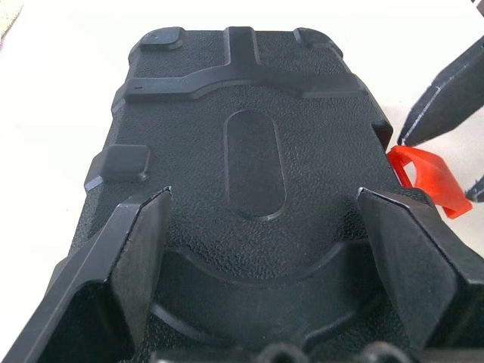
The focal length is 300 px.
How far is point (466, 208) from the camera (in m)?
0.12
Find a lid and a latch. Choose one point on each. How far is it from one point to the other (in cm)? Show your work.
Lid: pixel (254, 151), depth ≈ 11.8 cm
Latch: pixel (426, 178), depth ≈ 11.5 cm
Difference in the image plane ≈ 6.8 cm
Depth difference = 11.8 − 11.5 = 0.3 cm
Straight-line distance = √(difference in the image plane² + depth difference²) = √(6.8² + 0.3²) = 6.8 cm
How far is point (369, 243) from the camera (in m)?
0.10
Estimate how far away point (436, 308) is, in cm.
6.2
